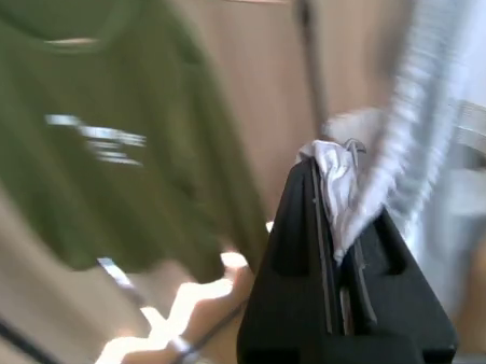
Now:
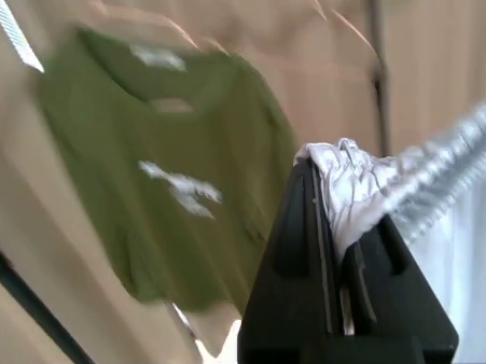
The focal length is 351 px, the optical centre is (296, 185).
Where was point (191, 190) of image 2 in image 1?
[108, 136]
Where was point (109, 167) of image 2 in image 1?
[7, 118]
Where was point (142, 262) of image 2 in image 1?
[67, 223]
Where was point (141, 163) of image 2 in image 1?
[46, 110]
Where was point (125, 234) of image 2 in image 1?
[41, 194]
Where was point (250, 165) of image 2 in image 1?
[170, 104]
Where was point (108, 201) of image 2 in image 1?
[13, 158]
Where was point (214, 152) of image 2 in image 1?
[129, 92]
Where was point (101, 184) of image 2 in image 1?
[1, 139]
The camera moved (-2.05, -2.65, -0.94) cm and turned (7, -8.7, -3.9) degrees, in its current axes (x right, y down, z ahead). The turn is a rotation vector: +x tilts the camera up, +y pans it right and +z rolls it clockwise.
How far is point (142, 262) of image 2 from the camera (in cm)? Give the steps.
Match in image 1: (67, 223)
Lens distortion: small
Corrected for the turn = (67, 223) rotated by (-7, 8.7, 3.9) degrees = (130, 249)
Shift in y = 249 − 262 = -13 px
Pixels from centre = 249 − 185 = 64 px
Depth = (focal length × move down − pixels from centre × move ahead) / shift = (351 × (-2.65) − 64 × (-0.94)) / (-13) = (-930.15 − (-60.16)) / (-13) = -869.99 / (-13) = 66.9 cm
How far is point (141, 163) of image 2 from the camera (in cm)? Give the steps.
Match in image 1: (46, 110)
Lens distortion: small
Corrected for the turn = (46, 110) rotated by (-7, 8.7, 3.9) degrees = (126, 145)
Shift in y = 145 − 163 = -18 px
Pixels from centre = 145 − 185 = -40 px
Depth = (focal length × move down − pixels from centre × move ahead) / shift = (351 × (-2.65) − (-40) × (-0.94)) / (-18) = (-930.15 − 37.6) / (-18) = -967.75 / (-18) = 53.8 cm
